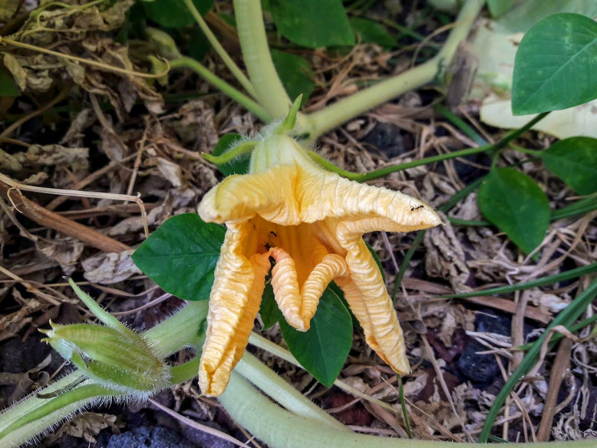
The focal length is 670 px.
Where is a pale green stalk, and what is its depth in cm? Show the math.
Pixel: (293, 360)
Endpoints: (249, 336), (395, 411)
Apparent size = sqrt((395 - 249)^2 + (411 - 336)^2) = 164 px
Real size ≈ 7.8 cm
Depth = focal length * real size / apparent size = 670 * 7.8 / 164 = 31.9 cm
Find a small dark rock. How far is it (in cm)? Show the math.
Pixel: (482, 362)
Endpoints: (472, 382), (495, 312)
Apparent size = sqrt((495 - 472)^2 + (382 - 312)^2) = 74 px
Real size ≈ 3.7 cm
Depth = focal length * real size / apparent size = 670 * 3.7 / 74 = 33.5 cm
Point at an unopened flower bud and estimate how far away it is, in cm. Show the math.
Pixel: (110, 356)
Endpoints: (40, 330), (168, 380)
Apparent size = sqrt((168 - 40)^2 + (380 - 330)^2) = 137 px
Real size ≈ 5.3 cm
Depth = focal length * real size / apparent size = 670 * 5.3 / 137 = 25.9 cm
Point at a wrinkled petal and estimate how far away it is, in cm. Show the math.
Pixel: (231, 311)
Endpoints: (212, 395), (245, 223)
Apparent size = sqrt((245 - 212)^2 + (395 - 223)^2) = 175 px
Real size ≈ 6.5 cm
Depth = focal length * real size / apparent size = 670 * 6.5 / 175 = 24.9 cm
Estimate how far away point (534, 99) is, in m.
0.295
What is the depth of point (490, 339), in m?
0.339
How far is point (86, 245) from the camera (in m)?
0.344
